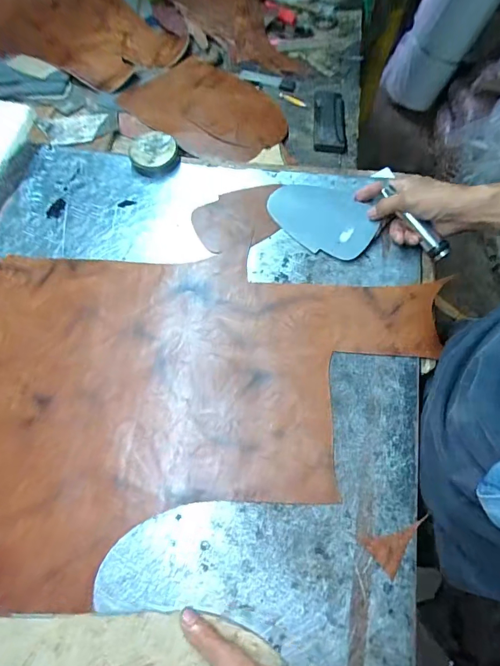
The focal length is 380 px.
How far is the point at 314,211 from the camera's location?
56.0cm

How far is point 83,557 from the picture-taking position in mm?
396

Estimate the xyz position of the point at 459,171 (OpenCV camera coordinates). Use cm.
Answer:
(81.3, -62.6, 148.6)

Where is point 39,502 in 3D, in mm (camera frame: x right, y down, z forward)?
(-228, 184, 415)

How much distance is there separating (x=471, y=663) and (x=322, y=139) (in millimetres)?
1414

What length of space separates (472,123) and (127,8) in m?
1.361

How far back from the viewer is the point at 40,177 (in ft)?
2.034

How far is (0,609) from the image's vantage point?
37.5 centimetres

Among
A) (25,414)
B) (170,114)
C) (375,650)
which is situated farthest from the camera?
(170,114)

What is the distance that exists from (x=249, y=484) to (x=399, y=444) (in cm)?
17.4

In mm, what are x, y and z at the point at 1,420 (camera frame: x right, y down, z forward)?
(-293, 103, 453)

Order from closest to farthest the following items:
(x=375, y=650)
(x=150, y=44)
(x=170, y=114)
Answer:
(x=375, y=650)
(x=170, y=114)
(x=150, y=44)

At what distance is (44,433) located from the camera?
1.454ft

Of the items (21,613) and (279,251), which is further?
(279,251)

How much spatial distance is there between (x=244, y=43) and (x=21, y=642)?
3.381 feet

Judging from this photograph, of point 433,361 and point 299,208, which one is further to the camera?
point 299,208

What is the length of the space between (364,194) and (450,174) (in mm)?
1202

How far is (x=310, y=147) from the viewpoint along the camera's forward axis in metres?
0.660

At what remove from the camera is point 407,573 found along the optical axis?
38.4 centimetres

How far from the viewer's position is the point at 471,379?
0.331 metres

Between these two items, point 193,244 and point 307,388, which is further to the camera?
point 193,244

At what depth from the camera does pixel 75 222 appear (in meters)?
0.582

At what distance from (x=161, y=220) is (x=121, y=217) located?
2.38 inches
